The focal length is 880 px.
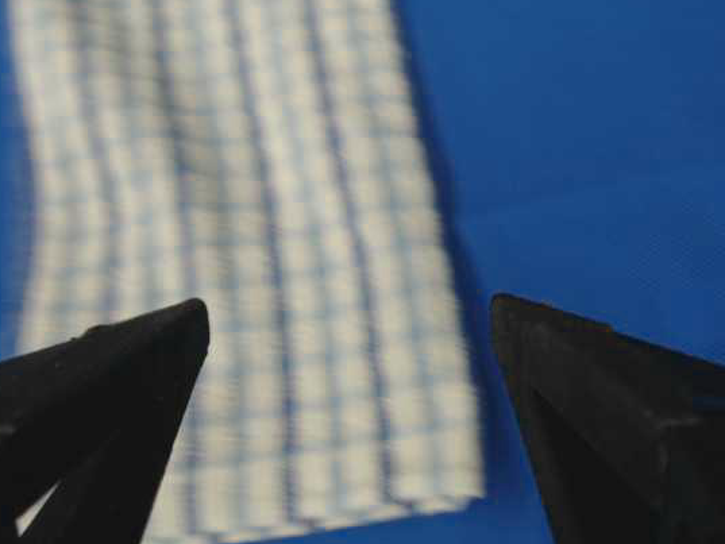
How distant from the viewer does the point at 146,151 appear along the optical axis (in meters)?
0.275

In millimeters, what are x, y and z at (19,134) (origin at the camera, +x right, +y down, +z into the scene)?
(-113, -45, 288)

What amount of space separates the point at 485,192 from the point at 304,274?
0.058m

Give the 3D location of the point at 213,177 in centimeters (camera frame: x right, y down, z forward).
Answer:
(-4.6, -2.9, 26.9)

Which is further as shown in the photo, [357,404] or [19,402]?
[357,404]

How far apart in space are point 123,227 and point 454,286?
10.3 cm

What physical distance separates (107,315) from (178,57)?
3.44 inches

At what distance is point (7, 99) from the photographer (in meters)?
0.295

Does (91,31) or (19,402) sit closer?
(19,402)

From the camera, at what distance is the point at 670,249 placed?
241 mm

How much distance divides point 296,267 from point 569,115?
93 mm

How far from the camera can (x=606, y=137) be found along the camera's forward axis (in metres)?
0.257

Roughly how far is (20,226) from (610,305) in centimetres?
18.0

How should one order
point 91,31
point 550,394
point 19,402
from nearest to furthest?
point 19,402
point 550,394
point 91,31

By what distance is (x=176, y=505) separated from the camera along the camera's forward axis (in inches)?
9.41

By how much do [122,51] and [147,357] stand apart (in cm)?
19.4

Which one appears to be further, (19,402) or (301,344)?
(301,344)

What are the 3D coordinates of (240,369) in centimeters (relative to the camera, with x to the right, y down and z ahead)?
(-3.5, 2.8, 24.9)

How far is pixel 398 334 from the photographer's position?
24.5 centimetres

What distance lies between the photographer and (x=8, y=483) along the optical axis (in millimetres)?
83

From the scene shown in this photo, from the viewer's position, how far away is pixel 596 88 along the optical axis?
0.264 m

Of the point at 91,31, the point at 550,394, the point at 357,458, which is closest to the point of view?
the point at 550,394

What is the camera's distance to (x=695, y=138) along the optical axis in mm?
252
